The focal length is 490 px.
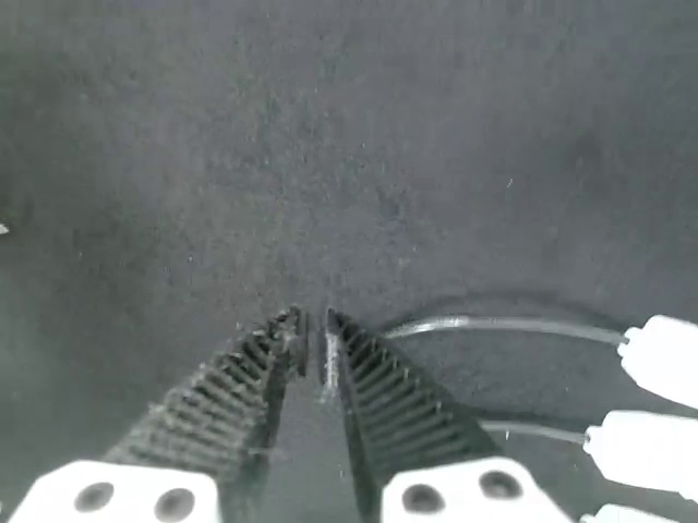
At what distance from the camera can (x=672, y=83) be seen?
187mm

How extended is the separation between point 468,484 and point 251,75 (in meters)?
0.163

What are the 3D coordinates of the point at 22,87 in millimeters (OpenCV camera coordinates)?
(-125, -65, 192)

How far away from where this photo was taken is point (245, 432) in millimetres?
89

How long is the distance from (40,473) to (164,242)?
0.160m

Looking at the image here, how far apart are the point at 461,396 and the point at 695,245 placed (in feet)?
0.399

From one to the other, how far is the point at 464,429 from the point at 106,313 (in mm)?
191

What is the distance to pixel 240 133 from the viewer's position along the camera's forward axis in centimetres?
19.8

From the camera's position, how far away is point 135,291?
0.225 meters

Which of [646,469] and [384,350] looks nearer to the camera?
[384,350]

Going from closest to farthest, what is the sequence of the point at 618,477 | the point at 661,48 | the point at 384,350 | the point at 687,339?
the point at 384,350
the point at 661,48
the point at 687,339
the point at 618,477

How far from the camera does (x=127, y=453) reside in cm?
8.3

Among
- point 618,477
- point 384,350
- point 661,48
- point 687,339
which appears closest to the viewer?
point 384,350

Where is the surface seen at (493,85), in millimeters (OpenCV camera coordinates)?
(57, -64, 189)

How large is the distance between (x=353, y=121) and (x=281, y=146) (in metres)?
0.031

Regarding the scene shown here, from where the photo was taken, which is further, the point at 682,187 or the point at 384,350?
the point at 682,187

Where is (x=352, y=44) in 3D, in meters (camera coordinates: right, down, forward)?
(0.004, -0.078, 0.185)

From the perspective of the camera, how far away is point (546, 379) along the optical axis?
23.9 cm

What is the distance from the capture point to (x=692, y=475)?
0.823 ft

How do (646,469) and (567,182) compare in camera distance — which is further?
(646,469)

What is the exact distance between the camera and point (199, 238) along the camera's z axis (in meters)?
0.215

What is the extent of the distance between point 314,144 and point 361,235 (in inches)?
1.71

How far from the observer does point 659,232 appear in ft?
0.688
